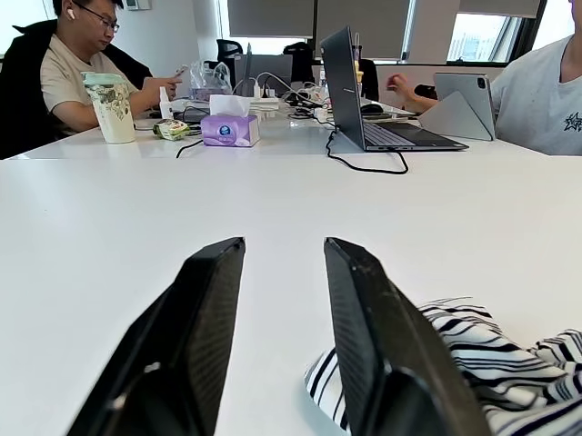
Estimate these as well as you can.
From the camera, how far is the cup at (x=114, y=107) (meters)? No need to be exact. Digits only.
0.63
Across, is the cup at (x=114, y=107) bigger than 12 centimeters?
no
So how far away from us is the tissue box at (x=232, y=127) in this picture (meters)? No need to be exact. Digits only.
0.66
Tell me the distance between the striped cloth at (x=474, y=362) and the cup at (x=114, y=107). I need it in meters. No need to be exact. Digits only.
0.79
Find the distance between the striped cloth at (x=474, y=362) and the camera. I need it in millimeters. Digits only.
130
